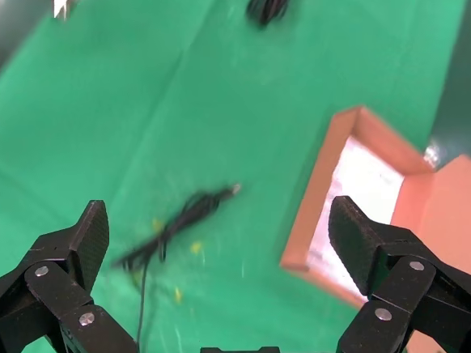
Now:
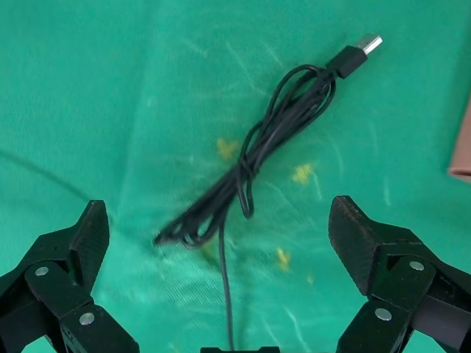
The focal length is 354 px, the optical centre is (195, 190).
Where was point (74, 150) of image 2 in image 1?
[79, 208]
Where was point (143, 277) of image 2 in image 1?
[96, 286]
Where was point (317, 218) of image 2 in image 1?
[201, 275]
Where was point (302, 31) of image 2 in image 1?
[206, 174]
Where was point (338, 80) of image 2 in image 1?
[220, 202]
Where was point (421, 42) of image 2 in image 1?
[267, 192]
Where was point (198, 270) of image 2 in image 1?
[128, 290]
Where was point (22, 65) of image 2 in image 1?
[66, 161]
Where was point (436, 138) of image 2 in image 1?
[273, 244]
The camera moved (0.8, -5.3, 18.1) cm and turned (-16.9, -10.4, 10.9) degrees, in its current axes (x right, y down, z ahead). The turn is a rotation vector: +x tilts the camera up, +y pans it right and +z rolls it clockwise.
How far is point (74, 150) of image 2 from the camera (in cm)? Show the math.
In image 1: (79, 208)
Lens distortion: small
Corrected for the turn = (79, 208) rotated by (16.9, 10.4, -10.9) degrees = (141, 119)
Disparity in x = 141 - 74 = 67 px
Pixels from centre = 141 - 195 = -54 px
Depth = (focal length * move right - pixels from centre * move ahead) / disparity = (354 * 0.8 - (-54) * 18.1) / 67 = (283.2 - (-977.4)) / 67 = 1260.6 / 67 = 18.8 cm
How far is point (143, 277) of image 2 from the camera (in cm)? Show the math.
In image 1: (96, 286)
Lens distortion: small
Corrected for the turn = (96, 286) rotated by (16.9, 10.4, -10.9) degrees = (174, 188)
Disparity in y = 188 - 277 = -89 px
Pixels from centre = 188 - 190 = -2 px
Depth = (focal length * move down - pixels from centre * move ahead) / disparity = (354 * (-5.3) - (-2) * 18.1) / (-89) = (-1876.2 - (-36.2)) / (-89) = -1840 / (-89) = 20.7 cm
